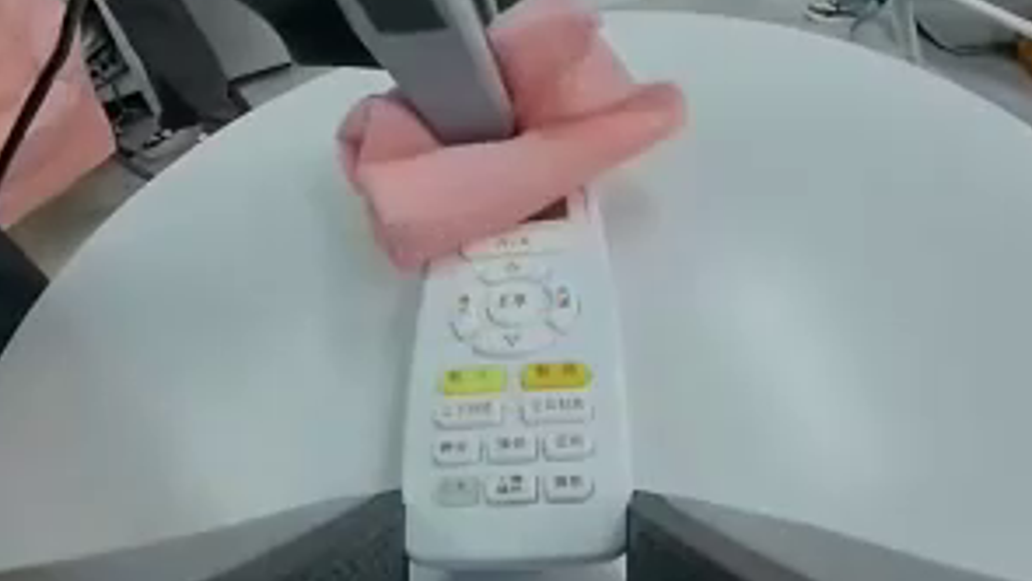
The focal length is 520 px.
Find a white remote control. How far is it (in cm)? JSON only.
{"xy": [516, 418], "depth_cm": 11.7}
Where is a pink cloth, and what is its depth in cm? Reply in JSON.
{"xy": [585, 117], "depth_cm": 16.5}
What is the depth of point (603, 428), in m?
0.114
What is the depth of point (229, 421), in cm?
15.1
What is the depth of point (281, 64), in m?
1.829
